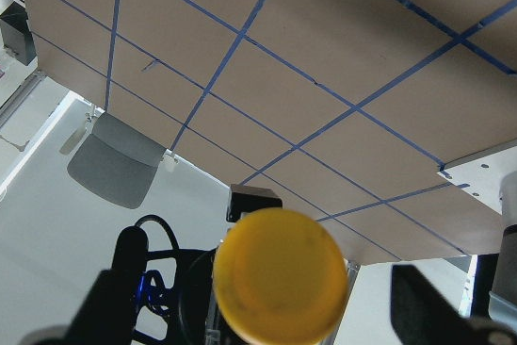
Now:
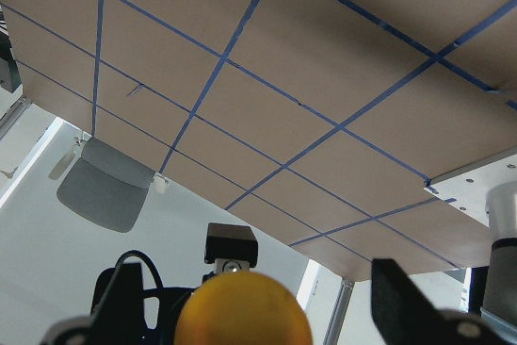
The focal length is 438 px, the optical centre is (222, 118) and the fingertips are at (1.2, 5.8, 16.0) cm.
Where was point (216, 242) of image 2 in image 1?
[240, 199]
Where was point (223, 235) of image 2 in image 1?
[247, 192]
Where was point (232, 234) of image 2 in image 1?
[255, 193]
